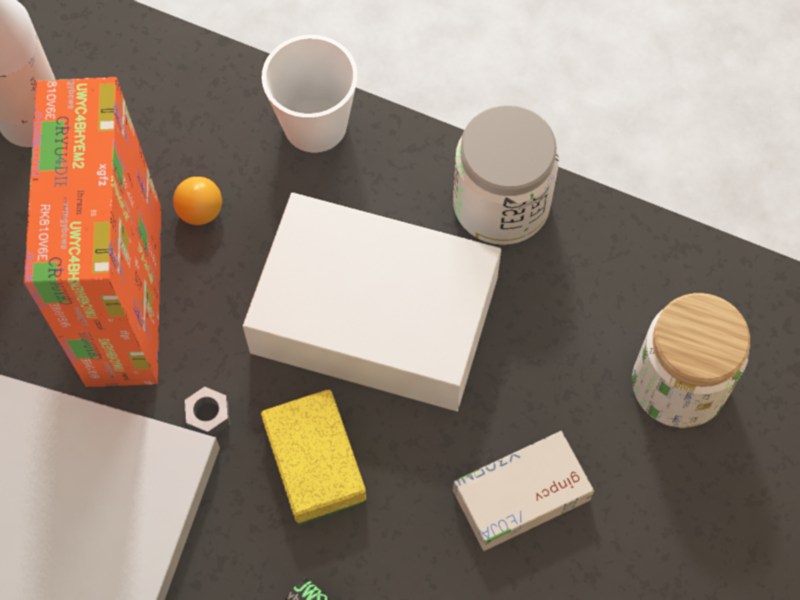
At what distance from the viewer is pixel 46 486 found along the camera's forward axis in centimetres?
113.3

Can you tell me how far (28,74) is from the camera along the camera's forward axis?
3.897 feet

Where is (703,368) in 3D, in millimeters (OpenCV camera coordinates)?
(220, 50, 1084)

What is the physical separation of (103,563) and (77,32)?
48.7cm

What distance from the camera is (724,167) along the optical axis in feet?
6.659

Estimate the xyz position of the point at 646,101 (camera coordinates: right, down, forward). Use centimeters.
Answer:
(34.2, -27.5, 207.0)

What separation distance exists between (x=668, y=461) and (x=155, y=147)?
1.652ft

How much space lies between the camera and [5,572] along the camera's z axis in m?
1.107

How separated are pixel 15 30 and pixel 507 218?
16.09 inches

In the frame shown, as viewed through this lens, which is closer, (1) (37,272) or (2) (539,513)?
(1) (37,272)

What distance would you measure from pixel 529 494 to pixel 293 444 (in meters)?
0.183

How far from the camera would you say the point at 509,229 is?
1.207 metres

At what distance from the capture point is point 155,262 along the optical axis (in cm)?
120.9

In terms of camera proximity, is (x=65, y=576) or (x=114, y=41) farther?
(x=114, y=41)

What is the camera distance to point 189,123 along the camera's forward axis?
50.63 inches

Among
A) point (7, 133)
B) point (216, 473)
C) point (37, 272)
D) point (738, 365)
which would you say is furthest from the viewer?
point (7, 133)

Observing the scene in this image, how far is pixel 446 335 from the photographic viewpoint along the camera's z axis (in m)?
1.144
